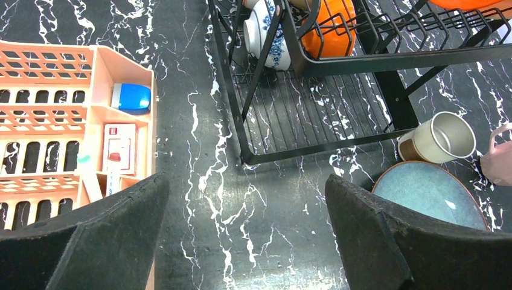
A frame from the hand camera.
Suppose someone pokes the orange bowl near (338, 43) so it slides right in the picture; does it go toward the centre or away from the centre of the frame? away from the centre
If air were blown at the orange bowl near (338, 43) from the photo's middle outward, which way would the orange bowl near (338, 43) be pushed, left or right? right
